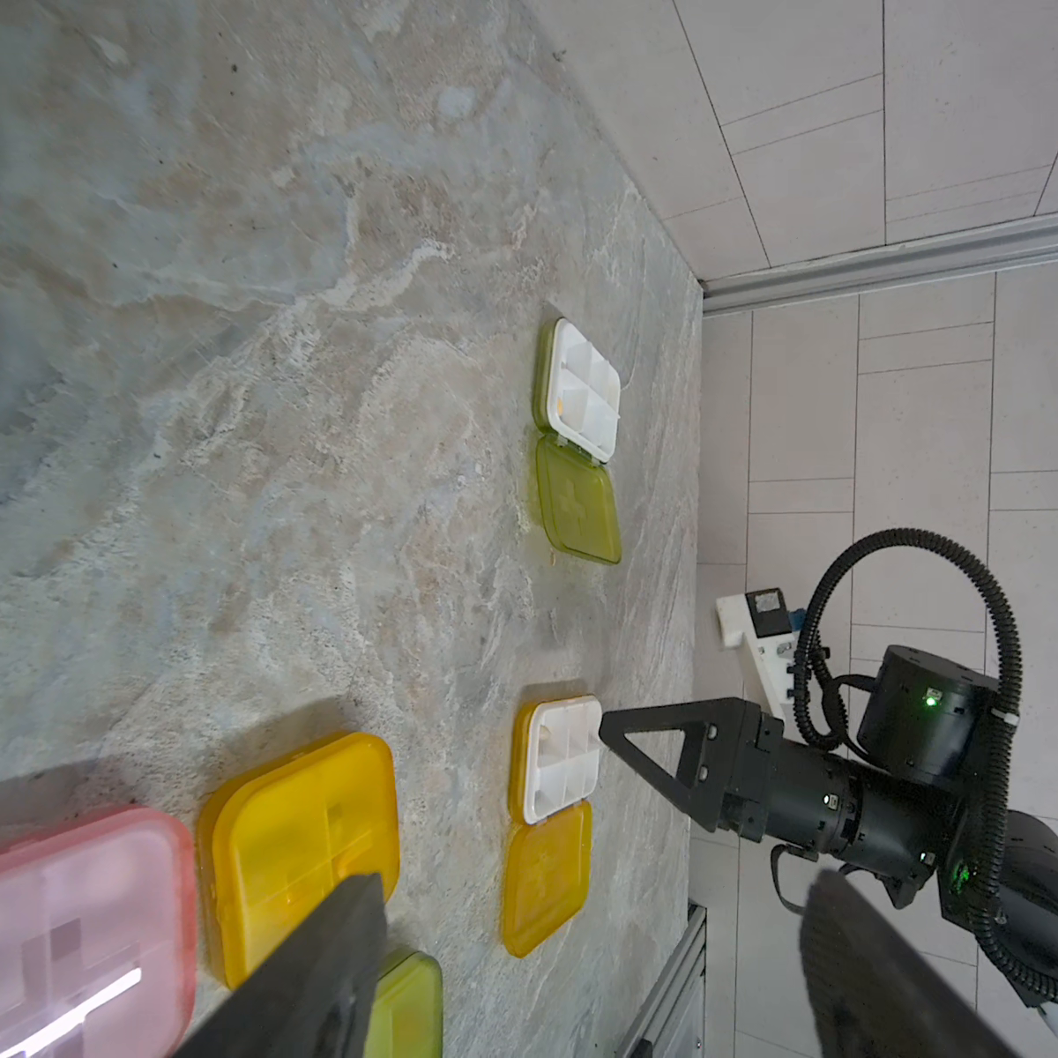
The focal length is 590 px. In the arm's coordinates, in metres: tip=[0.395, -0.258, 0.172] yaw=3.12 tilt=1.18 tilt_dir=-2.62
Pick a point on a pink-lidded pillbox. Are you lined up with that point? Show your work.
Pink-lidded pillbox: at (32, 953)
Going straight down, the gripper lands at: (87, 763)
Gap right in the image ~ -0.011 m
Gap up in the image ~ -0.042 m
Image right, in the arm's axes = (cos(yaw), sin(yaw)) = (cos(3.12), sin(3.12)) = (-1.000, 0.022)
Image up, in the arm's axes = (-sin(yaw), cos(yaw)) = (-0.022, -1.000)
Move = gap right * image right + gap up * image up = -0.011 * (-1.000, 0.022) + (-0.042) * (-0.022, -1.000) = (0.012, 0.042) m
New position = tip + move = (0.395, -0.258) + (0.012, 0.042) = (0.407, -0.216) m
Distance to move = sqrt(0.012**2 + 0.042**2) = 0.044 m
Lined up (within 0.02 m)? 0.044 >= 0.02, so no
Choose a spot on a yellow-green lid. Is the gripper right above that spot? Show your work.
Yellow-green lid: at (408, 989)
Going straight down, the gripper lands at: (87, 763)
Gap right in the image ~ 0.113 m
Gap up in the image ~ -0.120 m
Image right, in the arm's axes = (cos(yaw), sin(yaw)) = (cos(3.12), sin(3.12)) = (-1.000, 0.022)
Image up, in the arm's axes = (-sin(yaw), cos(yaw)) = (-0.022, -1.000)
Move = gap right * image right + gap up * image up = 0.113 * (-1.000, 0.022) + (-0.120) * (-0.022, -1.000) = (-0.110, 0.122) m
New position = tip + move = (0.395, -0.258) + (-0.110, 0.122) = (0.285, -0.136) m
Distance to move = sqrt((-0.110)**2 + 0.122**2) = 0.164 m
Lined up (within 0.02 m)? 0.164 >= 0.02, so no
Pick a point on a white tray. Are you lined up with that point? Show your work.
White tray: at (561, 773)
Going straight down, the gripper lands at: (87, 763)
Gap right in the image ~ 0.262 m
Gap up in the image ~ -0.076 m
Image right, in the arm's axes = (cos(yaw), sin(yaw)) = (cos(3.12), sin(3.12)) = (-1.000, 0.022)
Image up, in the arm's axes = (-sin(yaw), cos(yaw)) = (-0.022, -1.000)
Move = gap right * image right + gap up * image up = 0.262 * (-1.000, 0.022) + (-0.076) * (-0.022, -1.000) = (-0.260, 0.082) m
New position = tip + move = (0.395, -0.258) + (-0.260, 0.082) = (0.135, -0.176) m
Distance to move = sqrt((-0.260)**2 + 0.082**2) = 0.273 m
Lined up (within 0.02 m)? 0.273 >= 0.02, so no
